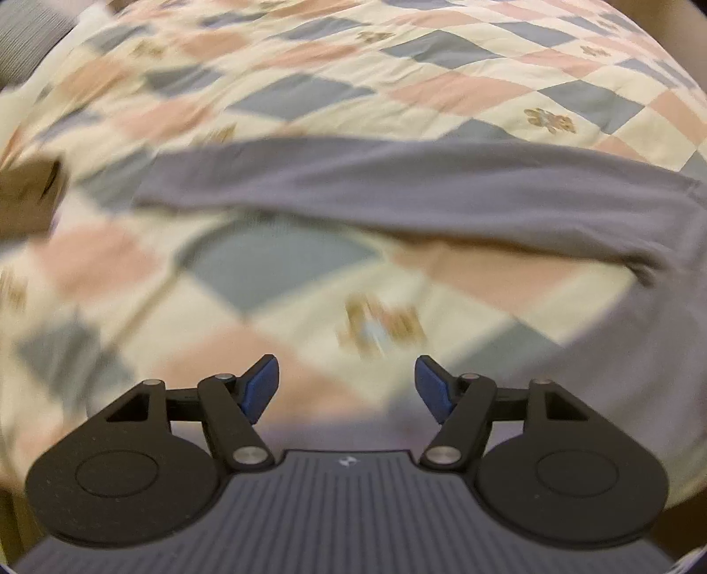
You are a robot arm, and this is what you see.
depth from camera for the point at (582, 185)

approximately 11.5 inches

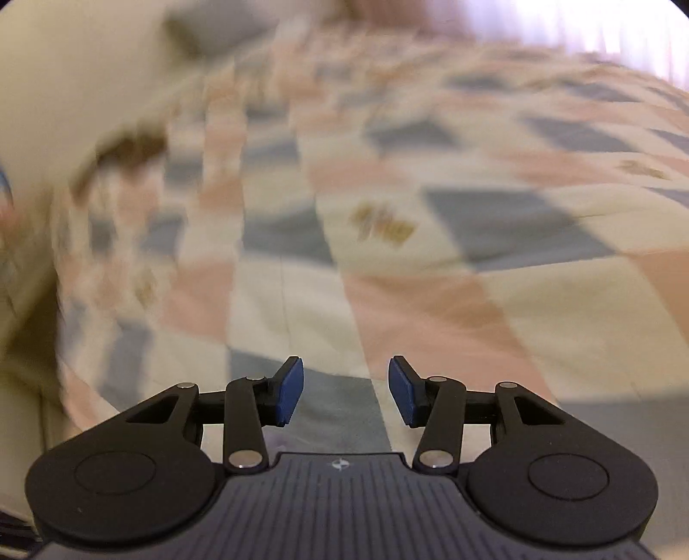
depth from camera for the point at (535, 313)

approximately 9.7 inches

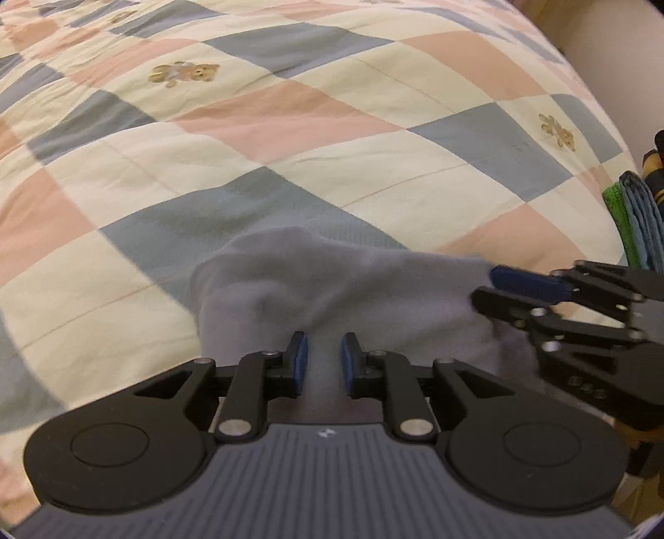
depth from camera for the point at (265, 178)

approximately 9.3 inches

